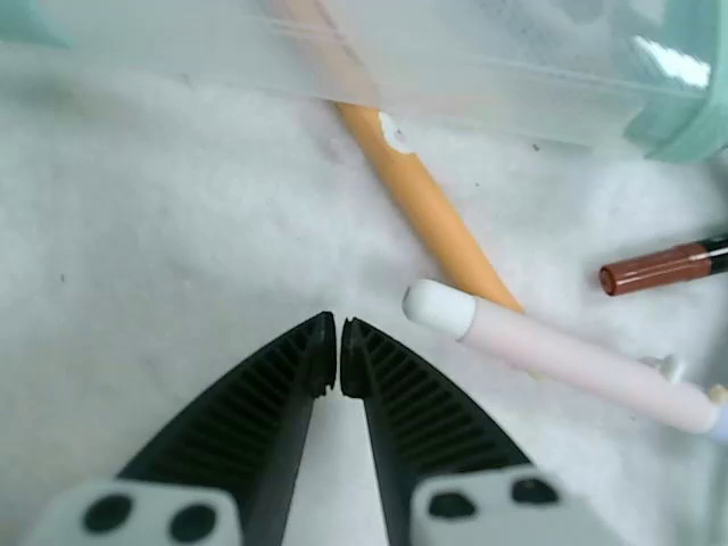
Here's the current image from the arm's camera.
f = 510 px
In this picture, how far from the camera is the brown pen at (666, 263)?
The camera is separated from the brown pen at (666, 263) by 155 mm.
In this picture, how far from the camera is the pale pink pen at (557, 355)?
The camera is separated from the pale pink pen at (557, 355) by 144 mm.
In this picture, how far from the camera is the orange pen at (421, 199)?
The camera is separated from the orange pen at (421, 199) by 153 mm.
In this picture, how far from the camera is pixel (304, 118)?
The camera is separated from pixel (304, 118) by 162 mm.
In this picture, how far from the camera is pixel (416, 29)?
The camera is separated from pixel (416, 29) by 157 mm.
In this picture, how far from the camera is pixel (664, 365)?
The camera is separated from pixel (664, 365) by 146 mm.
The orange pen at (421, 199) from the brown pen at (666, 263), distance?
The distance of the orange pen at (421, 199) from the brown pen at (666, 263) is about 76 mm.
